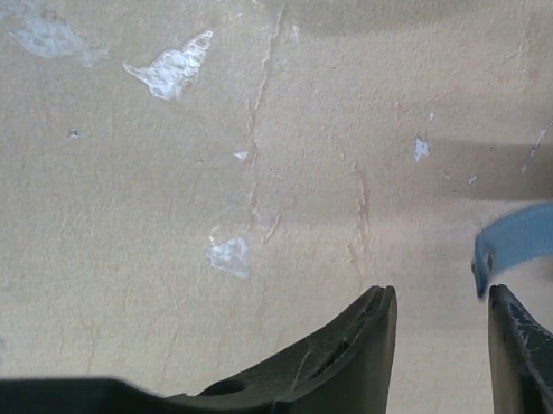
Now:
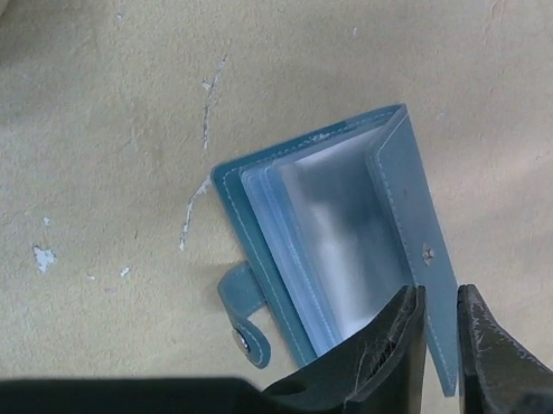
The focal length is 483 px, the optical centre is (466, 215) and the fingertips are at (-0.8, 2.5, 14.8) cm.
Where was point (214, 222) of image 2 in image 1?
out of view
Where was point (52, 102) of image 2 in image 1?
[468, 6]
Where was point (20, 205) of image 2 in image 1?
[418, 97]
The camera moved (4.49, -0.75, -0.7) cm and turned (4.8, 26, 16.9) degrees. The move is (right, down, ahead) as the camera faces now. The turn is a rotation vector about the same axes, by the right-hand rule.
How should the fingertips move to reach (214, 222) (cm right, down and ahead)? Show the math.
Match in image 1: out of view, so can't triangulate
Estimated depth ≈ 18.7 cm
Right of the camera = (x - centre x) * depth / focal length = (214 - 466) * 18.7 / 483 = -9.8 cm
Down from the camera = (y - centre y) * depth / focal length = (222 - 215) * 18.7 / 483 = 0.3 cm
From the fingertips = (right, down, depth) - fingertips = (-9.8, 0.3, 18.7) - (-0.8, 2.5, 14.8) = (-9.0, -2.2, 3.9) cm
Between the fingers? no
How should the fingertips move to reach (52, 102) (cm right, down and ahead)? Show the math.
Match in image 1: (468, 6)
Lens distortion: small
With the camera's turn undone = (468, 6) rotated by (-4.8, -26, -16.9) degrees = (175, 71)
Parallax in x = 175 - 52 = 123 px
Pixels from centre = 175 - 466 = -291 px
Depth = (focal length * move right - pixels from centre * move ahead) / parallax = (483 * 4.49 - (-291) * (-0.7)) / 123 = (2168.67 - 203.7) / 123 = 1964.97 / 123 = 16.0 cm
Right of the camera ≈ -13.9 cm
Down from the camera ≈ -3.8 cm
From the fingertips = (right, down, depth) - fingertips = (-13.9, -3.8, 16.0) - (-0.8, 2.5, 14.8) = (-13.1, -6.3, 1.2) cm
Between the fingers? no
